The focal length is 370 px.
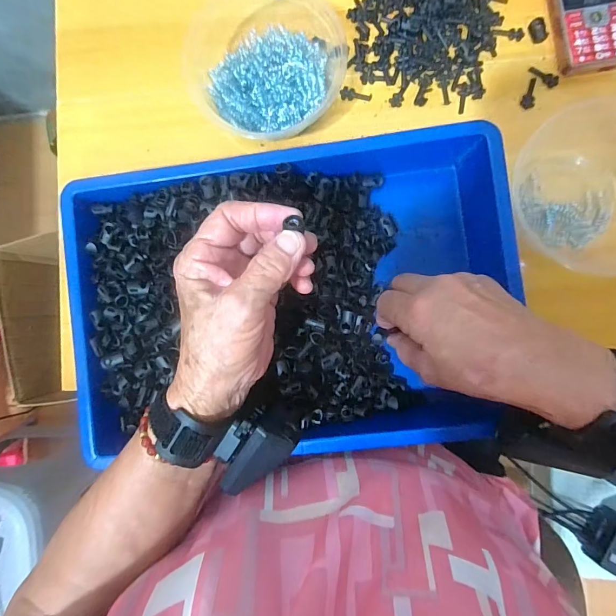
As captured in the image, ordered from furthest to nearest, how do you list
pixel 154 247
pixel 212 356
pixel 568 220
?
pixel 568 220 → pixel 154 247 → pixel 212 356

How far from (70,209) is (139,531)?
25.7 cm

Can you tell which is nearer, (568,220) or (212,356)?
(212,356)

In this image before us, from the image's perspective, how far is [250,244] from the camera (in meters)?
0.26

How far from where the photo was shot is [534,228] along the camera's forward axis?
1.154 ft

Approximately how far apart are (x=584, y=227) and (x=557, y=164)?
0.209 feet

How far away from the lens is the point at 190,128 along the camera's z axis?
15.03 inches

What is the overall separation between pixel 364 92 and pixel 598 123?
8.42 inches

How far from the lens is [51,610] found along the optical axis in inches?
9.41

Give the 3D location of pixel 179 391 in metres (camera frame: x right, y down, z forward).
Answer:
(-0.083, 0.052, 0.237)

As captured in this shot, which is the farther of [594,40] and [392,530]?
[594,40]

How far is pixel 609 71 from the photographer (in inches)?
13.69

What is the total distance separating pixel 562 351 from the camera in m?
0.23

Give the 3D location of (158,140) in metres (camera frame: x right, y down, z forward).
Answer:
(-0.157, -0.176, 0.376)

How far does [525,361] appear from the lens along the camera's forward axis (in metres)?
0.23

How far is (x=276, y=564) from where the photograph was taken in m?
0.24

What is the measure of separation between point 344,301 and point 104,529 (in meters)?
0.24

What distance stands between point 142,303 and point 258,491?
0.599ft

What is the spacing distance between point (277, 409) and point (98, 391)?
0.516ft

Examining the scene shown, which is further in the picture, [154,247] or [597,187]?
[597,187]

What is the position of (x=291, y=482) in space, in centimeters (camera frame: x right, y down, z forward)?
(-1.4, 13.9, 30.7)

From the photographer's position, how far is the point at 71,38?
36.8 cm

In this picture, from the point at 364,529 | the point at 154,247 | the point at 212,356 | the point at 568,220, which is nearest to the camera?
the point at 212,356
